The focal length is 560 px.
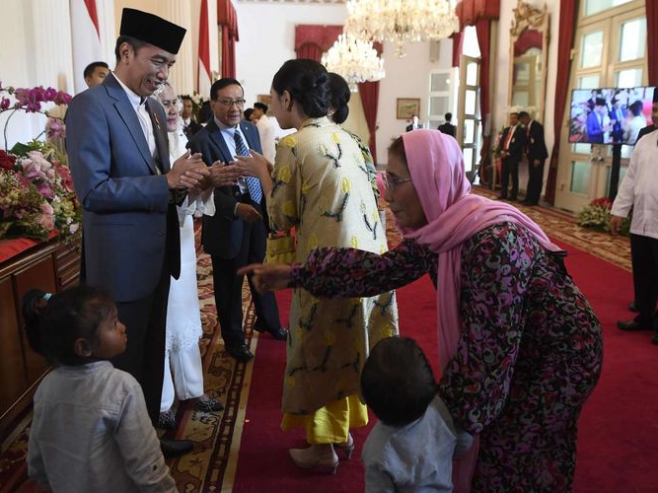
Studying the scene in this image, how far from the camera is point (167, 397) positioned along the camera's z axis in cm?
248

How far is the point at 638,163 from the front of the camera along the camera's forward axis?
3919 millimetres

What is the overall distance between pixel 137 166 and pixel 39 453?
0.89m

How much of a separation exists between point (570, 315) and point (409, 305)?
127 inches

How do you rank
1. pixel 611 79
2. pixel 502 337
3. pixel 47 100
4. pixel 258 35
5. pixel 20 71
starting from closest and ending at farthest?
pixel 502 337, pixel 47 100, pixel 20 71, pixel 611 79, pixel 258 35

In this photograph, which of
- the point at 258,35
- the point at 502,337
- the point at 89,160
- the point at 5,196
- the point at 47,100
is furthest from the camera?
the point at 258,35

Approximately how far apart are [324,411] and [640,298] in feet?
9.08

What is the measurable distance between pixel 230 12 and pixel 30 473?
12.6 metres

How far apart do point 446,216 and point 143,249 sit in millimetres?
1037

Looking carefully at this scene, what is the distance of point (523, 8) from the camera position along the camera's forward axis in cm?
1011

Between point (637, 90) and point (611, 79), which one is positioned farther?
point (611, 79)

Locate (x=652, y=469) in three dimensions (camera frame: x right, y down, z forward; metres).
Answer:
(1.32, 0.91, 2.34)

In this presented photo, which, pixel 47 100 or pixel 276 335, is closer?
pixel 47 100

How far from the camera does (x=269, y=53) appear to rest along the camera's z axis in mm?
15306

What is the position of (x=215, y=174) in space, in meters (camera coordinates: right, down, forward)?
(-0.40, -0.25, 1.97)

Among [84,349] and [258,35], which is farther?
[258,35]

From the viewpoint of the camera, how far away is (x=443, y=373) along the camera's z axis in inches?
52.8

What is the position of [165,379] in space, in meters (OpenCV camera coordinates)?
(-0.72, 0.58, 2.46)

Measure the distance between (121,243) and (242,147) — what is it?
4.71 ft

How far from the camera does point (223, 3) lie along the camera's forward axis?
11.8 metres

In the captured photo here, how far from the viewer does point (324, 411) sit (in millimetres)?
2195

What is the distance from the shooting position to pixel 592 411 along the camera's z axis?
9.17 ft

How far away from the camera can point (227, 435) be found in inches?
98.9
